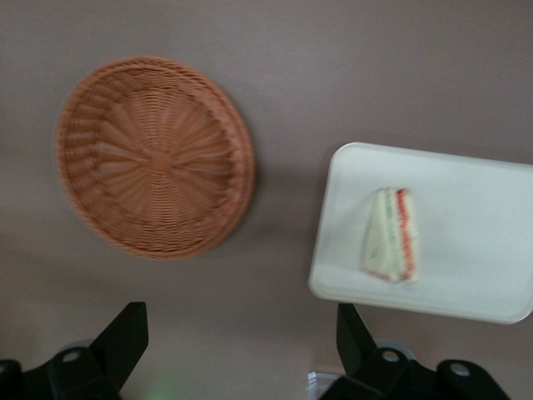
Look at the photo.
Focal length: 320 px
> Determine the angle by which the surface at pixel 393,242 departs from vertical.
38°
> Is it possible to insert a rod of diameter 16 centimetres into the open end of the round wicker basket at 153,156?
yes
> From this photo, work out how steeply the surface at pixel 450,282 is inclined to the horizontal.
1°
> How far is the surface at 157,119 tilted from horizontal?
2°
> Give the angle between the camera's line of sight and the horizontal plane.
75°
